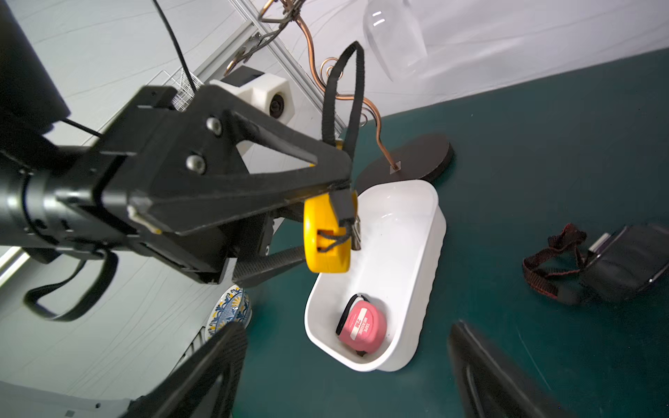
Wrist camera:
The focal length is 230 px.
Operator: I need to center on the red-edged strap located at (x=568, y=239). Shift left or right?
Robot: right
Operator: Identify the one nearer the gripper fingertips: the pink tape measure located at (x=361, y=326) or the yellow tape measure located at (x=324, y=242).
Robot: the yellow tape measure
Operator: How far should the hand move laterally to line up with the white storage box located at (x=431, y=276) (centimetres)?
Robot: right: 11.6 cm
Operator: How much reach is still needed along the approach axis to get level with the white storage box located at (x=431, y=276) (centimetres)?
Robot: approx. 17.1 cm
Operator: how far forward along the tool axis is the red-edged strap located at (x=568, y=239) relative to the finger tips
I need it in centimetres.
Robot: approx. 14.8 cm
